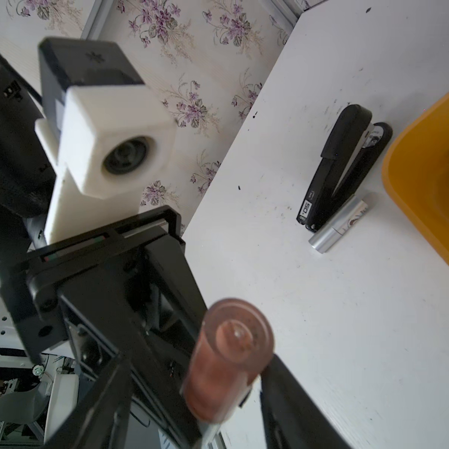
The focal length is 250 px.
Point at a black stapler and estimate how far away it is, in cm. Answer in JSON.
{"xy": [358, 139], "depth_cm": 30.3}
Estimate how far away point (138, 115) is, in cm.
8.6
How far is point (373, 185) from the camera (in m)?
0.305
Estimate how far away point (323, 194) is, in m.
0.318
